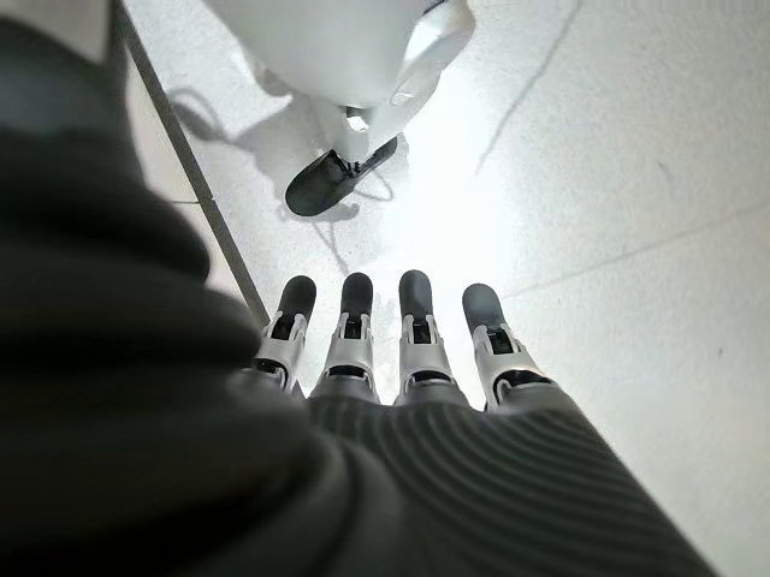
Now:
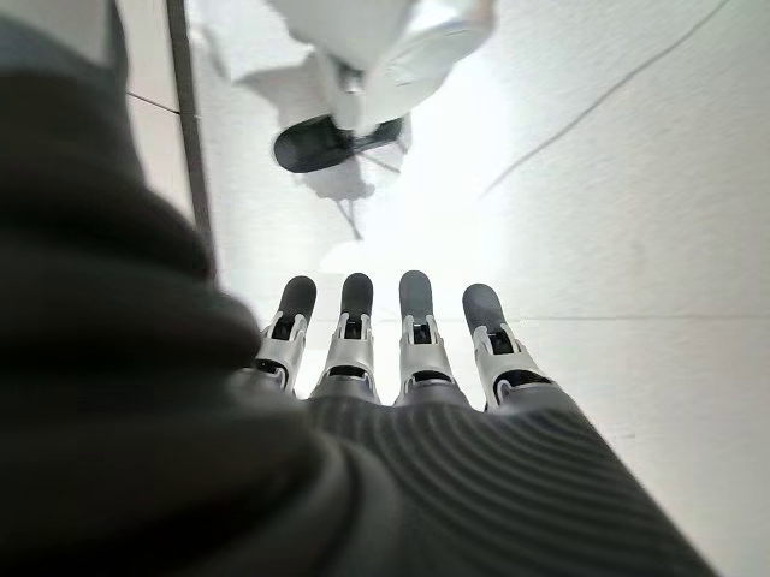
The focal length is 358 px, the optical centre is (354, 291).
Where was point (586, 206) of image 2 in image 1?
[596, 144]
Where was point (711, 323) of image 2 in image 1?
[763, 211]
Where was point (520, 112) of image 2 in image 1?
[499, 82]
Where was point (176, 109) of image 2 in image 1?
[194, 200]
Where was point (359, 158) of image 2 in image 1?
[363, 183]
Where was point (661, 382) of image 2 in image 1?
[735, 286]
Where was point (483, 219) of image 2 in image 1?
[500, 193]
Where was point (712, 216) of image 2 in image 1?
[724, 109]
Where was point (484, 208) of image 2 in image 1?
[497, 182]
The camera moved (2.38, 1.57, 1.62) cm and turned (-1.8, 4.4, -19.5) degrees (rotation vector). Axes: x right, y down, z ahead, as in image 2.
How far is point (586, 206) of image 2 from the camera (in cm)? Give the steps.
In image 1: (596, 144)
Lens distortion: small
With the camera's turn undone = (596, 144) rotated by (1.8, -4.4, 19.5) degrees = (595, 220)
Parallax in y = 220 − 206 = 14 px
Pixels from centre = 220 − 291 = -71 px
Depth = (focal length × move down − pixels from centre × move ahead) / parallax = (358 × 1.57 − (-71) × 1.62) / 14 = (562.06 − (-115.02)) / 14 = 677.08 / 14 = 48.4 cm
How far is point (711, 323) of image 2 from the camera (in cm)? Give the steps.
In image 1: (763, 211)
Lens distortion: too large to triangulate
Depth ≈ 50.3 cm
